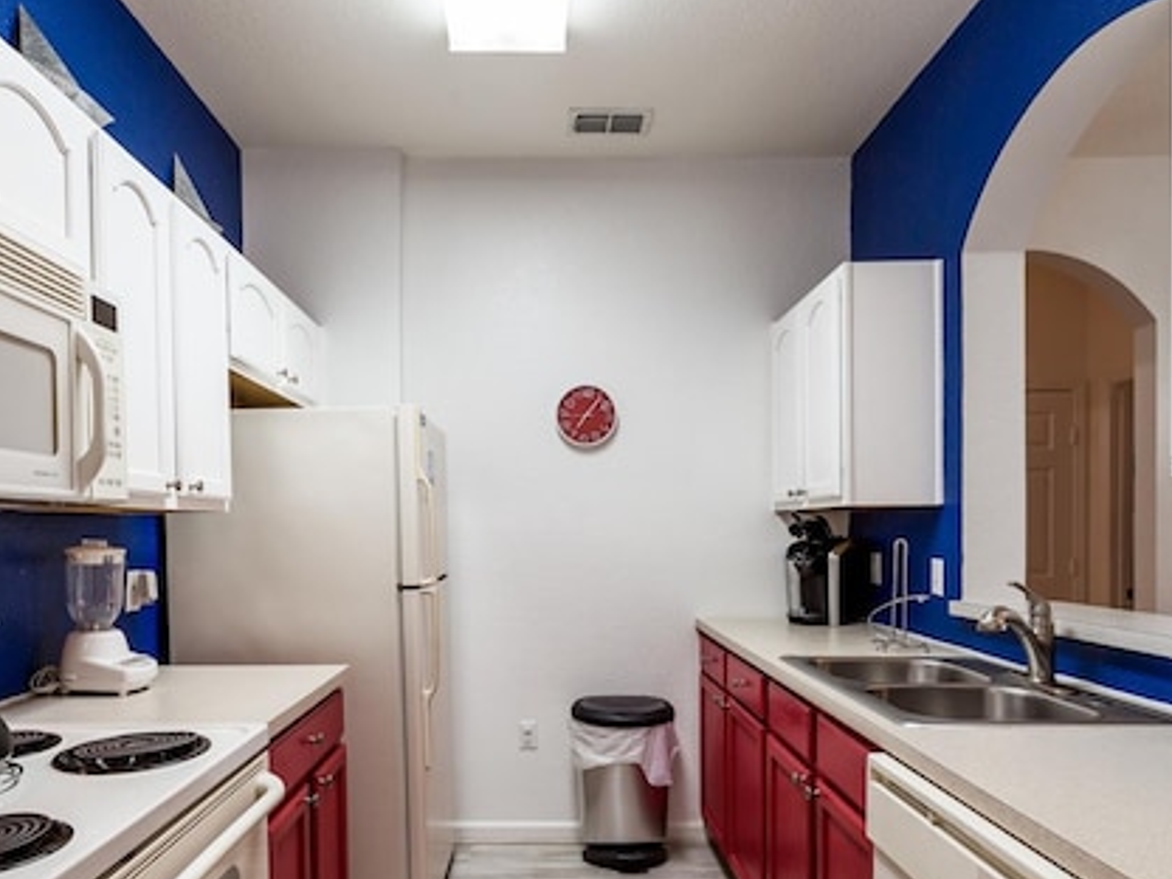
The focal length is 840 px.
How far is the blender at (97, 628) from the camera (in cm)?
194.7
